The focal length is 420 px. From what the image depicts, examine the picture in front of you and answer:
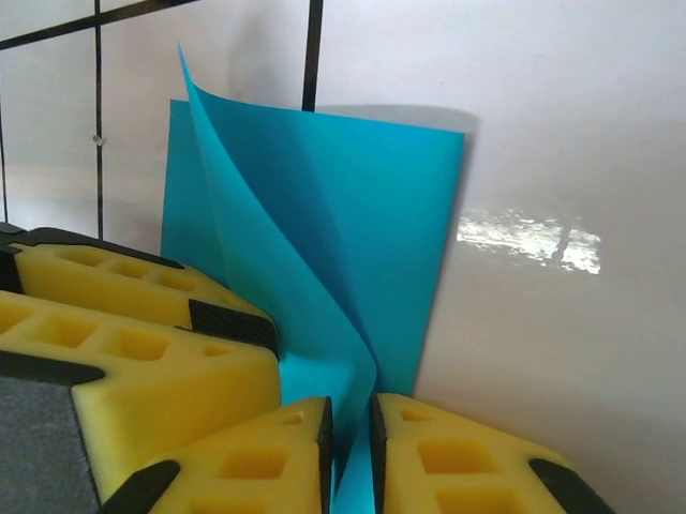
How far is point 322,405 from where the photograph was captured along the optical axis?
8.4 centimetres

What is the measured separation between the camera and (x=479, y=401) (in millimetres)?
82

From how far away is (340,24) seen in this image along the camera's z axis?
0.298 feet

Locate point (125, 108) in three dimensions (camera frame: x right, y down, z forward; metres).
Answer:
(-0.074, -0.052, 0.143)

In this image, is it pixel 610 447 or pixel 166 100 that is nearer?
pixel 610 447

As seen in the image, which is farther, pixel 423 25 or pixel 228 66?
pixel 228 66

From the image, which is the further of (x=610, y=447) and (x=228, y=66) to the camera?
(x=228, y=66)

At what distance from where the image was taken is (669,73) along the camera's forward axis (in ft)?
0.20

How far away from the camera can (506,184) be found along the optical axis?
75 millimetres

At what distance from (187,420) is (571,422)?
67 millimetres

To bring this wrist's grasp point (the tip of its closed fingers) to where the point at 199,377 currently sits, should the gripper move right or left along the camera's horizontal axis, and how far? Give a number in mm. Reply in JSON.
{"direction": "left", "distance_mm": 27}

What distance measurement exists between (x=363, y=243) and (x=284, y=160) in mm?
29

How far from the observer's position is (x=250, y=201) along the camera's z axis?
103 mm

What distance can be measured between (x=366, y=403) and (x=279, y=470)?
1.12 inches

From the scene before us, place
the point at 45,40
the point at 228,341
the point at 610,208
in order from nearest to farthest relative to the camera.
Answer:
the point at 610,208
the point at 228,341
the point at 45,40

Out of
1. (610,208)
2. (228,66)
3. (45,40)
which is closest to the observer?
(610,208)

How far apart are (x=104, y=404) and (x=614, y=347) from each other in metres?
0.08

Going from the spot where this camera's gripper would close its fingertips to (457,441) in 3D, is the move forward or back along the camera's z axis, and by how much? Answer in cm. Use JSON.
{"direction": "back", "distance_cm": 2.4}

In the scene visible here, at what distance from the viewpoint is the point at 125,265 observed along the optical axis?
0.11m

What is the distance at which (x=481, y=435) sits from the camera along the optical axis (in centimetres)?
7.0

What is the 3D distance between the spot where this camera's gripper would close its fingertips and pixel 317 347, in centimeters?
1.8

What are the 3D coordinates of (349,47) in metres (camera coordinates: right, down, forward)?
(0.002, -0.046, 0.090)

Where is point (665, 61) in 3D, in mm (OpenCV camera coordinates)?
(47, -29, 61)

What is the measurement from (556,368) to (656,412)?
0.01m

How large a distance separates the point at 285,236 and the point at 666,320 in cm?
7.6

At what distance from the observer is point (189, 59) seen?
0.396 ft

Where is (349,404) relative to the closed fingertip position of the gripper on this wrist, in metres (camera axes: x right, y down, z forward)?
(0.000, -0.002, 0.003)
